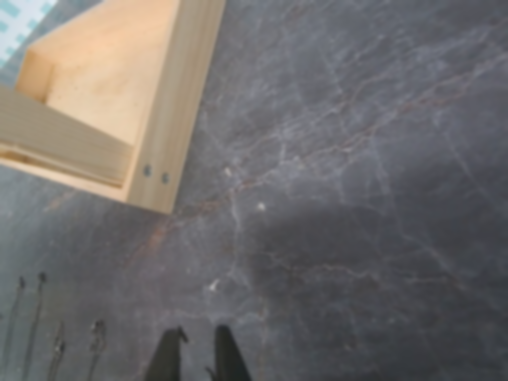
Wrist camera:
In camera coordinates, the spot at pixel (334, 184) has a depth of 13.6 cm.
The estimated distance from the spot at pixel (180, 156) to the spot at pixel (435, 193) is 13.1 cm.
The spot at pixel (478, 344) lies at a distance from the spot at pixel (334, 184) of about 6.7 cm.
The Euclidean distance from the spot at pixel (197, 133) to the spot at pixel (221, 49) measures 5.7 cm.
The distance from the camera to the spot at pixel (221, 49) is 19.2 cm.
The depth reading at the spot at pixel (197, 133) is 18.4 cm.
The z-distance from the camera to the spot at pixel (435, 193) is 11.9 cm.
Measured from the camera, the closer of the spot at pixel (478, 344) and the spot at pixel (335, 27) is the spot at pixel (478, 344).
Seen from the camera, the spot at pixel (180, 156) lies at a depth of 17.8 cm.
